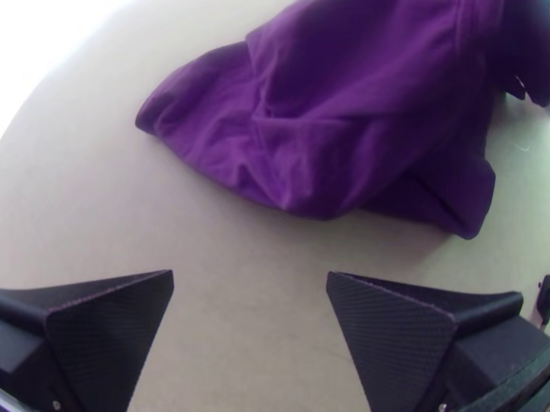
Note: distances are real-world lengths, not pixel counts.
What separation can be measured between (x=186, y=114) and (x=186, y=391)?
230mm

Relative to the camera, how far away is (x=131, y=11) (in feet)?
0.902

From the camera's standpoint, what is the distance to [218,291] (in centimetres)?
18.4

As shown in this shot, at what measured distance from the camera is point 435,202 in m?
0.173

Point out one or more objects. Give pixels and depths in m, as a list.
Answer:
- t-shirt (358, 114): 0.126 m

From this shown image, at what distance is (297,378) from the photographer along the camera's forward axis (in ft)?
0.549

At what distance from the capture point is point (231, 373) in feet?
0.553

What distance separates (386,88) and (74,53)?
41.7 cm

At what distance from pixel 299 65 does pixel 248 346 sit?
0.633ft

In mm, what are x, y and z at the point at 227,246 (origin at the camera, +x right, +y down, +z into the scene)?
(-35, 30, 192)

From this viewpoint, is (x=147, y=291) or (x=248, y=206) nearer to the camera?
(x=147, y=291)

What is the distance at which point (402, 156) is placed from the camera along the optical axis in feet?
0.427

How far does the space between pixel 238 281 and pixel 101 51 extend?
1.122 feet

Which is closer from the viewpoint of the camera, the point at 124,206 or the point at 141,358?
the point at 141,358

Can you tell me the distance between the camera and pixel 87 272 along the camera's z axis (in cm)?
18.6

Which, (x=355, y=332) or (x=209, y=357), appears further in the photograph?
(x=209, y=357)

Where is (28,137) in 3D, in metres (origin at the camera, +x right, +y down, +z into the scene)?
(-0.324, -0.095, 0.226)

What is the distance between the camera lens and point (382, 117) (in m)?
0.122
